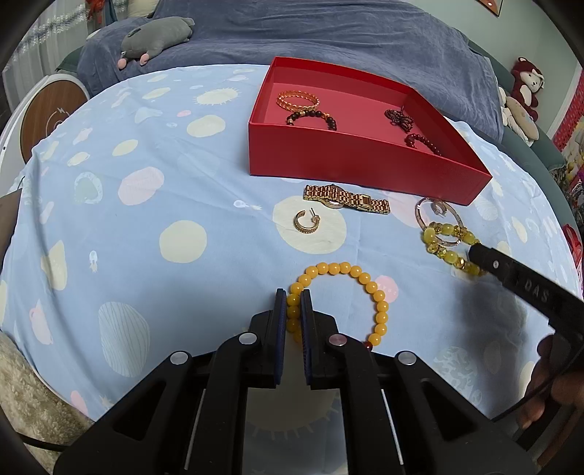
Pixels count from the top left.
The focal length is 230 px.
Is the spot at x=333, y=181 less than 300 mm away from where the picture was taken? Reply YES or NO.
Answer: YES
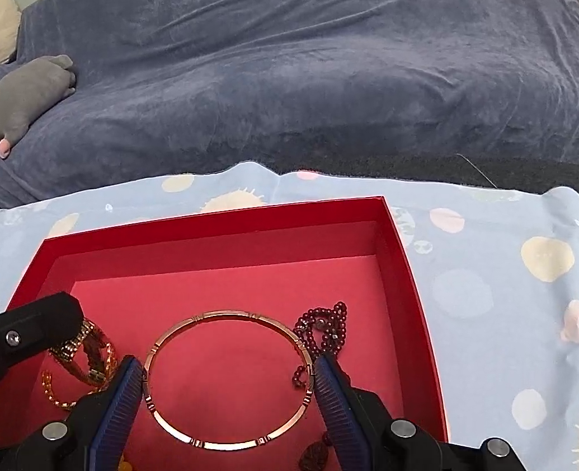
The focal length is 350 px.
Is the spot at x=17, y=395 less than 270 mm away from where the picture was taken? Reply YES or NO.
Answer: YES
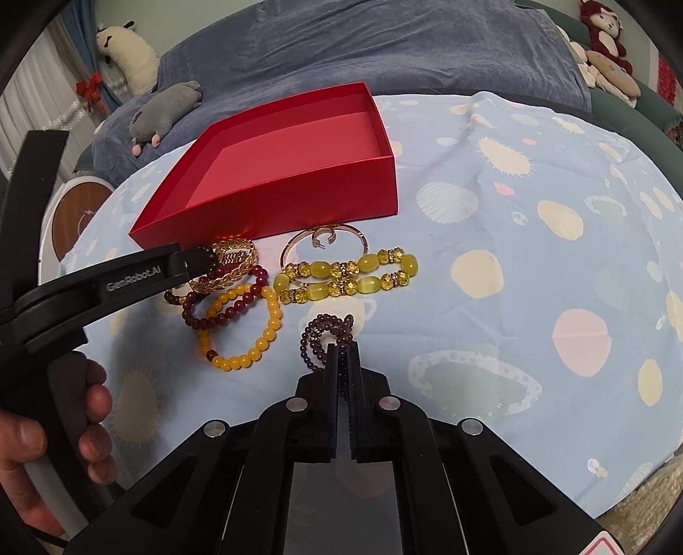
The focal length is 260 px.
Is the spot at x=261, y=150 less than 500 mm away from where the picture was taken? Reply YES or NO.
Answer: YES
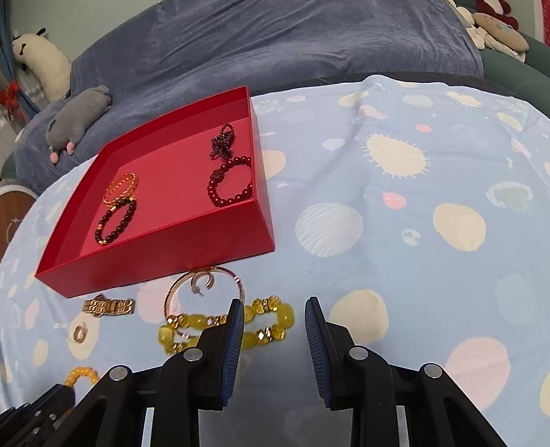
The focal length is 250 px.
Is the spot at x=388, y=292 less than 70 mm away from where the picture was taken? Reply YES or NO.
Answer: NO
